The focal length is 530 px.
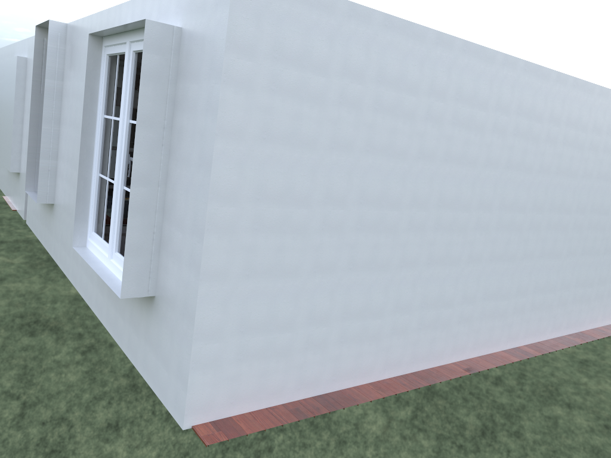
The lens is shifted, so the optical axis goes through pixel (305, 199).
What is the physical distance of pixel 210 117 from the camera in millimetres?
3338

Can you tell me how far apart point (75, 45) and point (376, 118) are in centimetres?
414

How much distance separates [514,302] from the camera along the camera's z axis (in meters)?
5.70

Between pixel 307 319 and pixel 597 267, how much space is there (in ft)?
15.0

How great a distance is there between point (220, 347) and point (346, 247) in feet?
3.99

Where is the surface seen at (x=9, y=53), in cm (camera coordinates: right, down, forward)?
(-606, -298, 1080)

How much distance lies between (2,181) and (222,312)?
9.50m

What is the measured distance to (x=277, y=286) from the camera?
3782 millimetres

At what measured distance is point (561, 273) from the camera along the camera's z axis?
619 centimetres

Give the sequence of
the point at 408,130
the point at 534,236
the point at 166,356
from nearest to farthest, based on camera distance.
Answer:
the point at 166,356
the point at 408,130
the point at 534,236

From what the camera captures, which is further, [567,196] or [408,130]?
[567,196]

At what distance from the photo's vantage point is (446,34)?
14.2ft

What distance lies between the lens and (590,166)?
6128mm

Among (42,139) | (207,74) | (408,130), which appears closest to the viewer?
(207,74)

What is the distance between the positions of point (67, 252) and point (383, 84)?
436cm

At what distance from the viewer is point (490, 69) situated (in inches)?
187

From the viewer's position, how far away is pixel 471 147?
4780mm

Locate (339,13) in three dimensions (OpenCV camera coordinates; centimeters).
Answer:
(23, -129, 366)

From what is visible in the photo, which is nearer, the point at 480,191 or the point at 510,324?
the point at 480,191

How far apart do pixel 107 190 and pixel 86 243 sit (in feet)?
2.29

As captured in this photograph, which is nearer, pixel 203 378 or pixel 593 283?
pixel 203 378

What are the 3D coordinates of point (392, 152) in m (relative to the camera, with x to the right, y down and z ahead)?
(0.70, -0.37, 4.21)

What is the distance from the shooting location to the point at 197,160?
3474 mm
